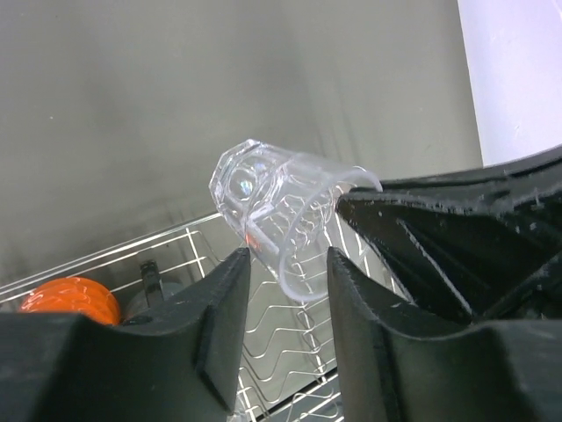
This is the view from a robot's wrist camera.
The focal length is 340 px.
Of pixel <32, 226> and pixel <383, 389>, which has the smaller depth?
pixel <383, 389>
Of pixel <335, 92> and pixel <125, 42>, which has the smaller depth?
pixel <125, 42>
Of pixel <61, 83> and pixel <237, 51>, which has the smaller depth?
pixel <61, 83>
How far back from the lens is pixel <107, 112> in metres? No need to be exact.
0.35
Estimate the true distance between pixel <237, 51> and pixel <383, 389>. (in metres) No need to be exact.
0.41
distance from pixel <107, 112> to pixel <335, 92> in metres? No need to be exact.
0.28
